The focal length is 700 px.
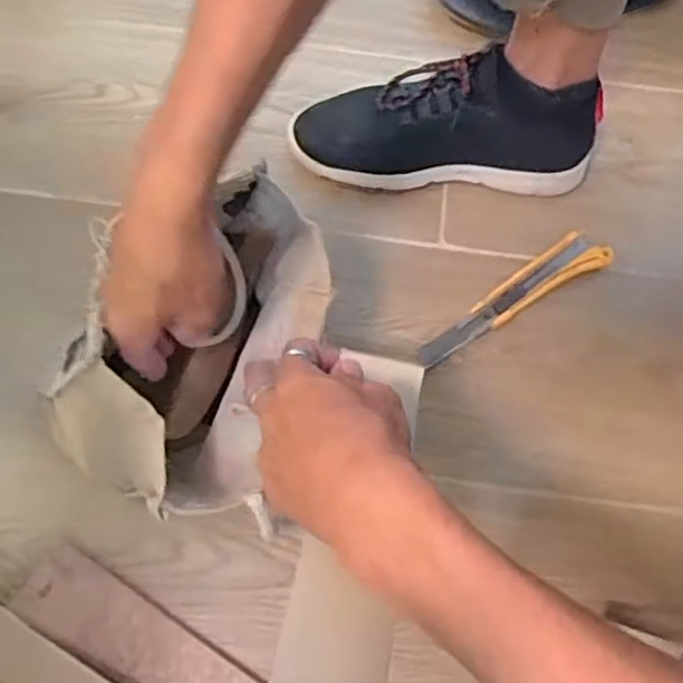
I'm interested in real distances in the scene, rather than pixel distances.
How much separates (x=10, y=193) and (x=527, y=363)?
0.476 meters

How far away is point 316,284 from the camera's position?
47.2 cm

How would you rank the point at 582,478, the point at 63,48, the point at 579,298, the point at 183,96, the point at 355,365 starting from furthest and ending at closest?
the point at 63,48, the point at 579,298, the point at 582,478, the point at 355,365, the point at 183,96

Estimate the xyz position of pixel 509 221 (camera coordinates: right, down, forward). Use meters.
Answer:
(0.151, -0.108, 0.629)

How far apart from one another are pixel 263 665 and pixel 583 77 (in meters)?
0.498

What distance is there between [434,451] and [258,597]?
17.2 centimetres

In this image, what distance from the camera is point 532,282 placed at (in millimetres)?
595

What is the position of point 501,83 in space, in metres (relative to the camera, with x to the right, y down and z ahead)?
(0.128, -0.206, 0.558)

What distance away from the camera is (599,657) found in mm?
222

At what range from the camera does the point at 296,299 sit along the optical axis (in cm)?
47.5

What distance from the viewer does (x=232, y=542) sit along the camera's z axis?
0.514 meters

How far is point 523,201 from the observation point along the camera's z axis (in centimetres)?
63.6

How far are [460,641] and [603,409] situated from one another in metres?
0.367

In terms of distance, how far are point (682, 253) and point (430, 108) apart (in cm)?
25.7

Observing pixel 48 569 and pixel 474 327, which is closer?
pixel 48 569

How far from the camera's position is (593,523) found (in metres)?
0.535

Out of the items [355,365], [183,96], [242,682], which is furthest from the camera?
[242,682]

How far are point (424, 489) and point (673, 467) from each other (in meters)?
0.366

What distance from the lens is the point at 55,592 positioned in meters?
0.495

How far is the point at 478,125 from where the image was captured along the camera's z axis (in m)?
0.576

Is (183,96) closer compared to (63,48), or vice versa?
(183,96)

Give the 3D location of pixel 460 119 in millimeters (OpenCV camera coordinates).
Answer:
(98, -183, 575)

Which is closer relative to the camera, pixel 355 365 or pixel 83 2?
pixel 355 365
